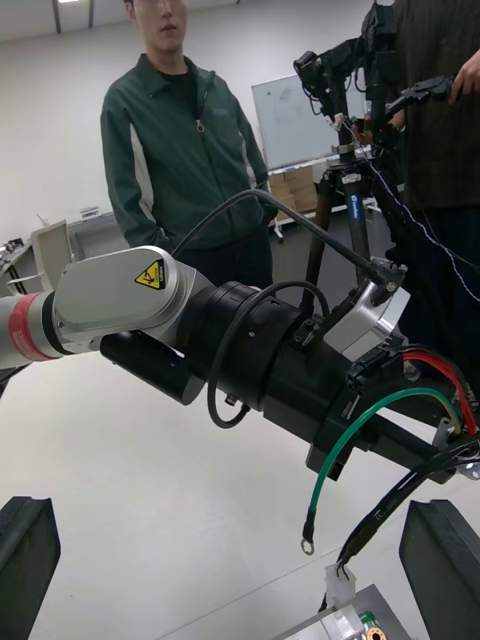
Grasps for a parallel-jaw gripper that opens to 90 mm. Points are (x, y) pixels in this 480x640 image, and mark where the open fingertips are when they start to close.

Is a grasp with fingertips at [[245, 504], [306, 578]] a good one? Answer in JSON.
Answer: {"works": false, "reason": "misses"}

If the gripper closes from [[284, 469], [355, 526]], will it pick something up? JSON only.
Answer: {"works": true}

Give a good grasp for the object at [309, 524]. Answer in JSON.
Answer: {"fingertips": [[297, 495], [353, 503]]}

